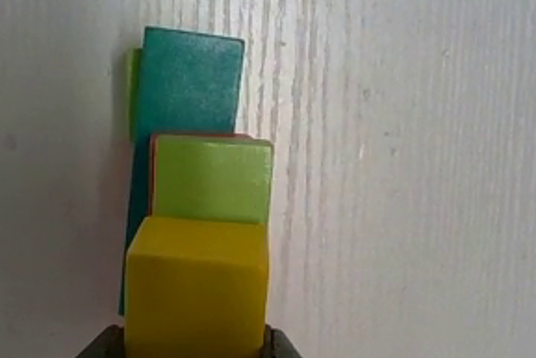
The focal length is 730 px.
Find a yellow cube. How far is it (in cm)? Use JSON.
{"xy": [195, 312], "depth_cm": 13.1}
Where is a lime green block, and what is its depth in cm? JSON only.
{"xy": [208, 179], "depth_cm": 14.9}
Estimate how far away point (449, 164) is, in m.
0.231
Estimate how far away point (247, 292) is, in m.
0.129
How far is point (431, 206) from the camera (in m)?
0.234
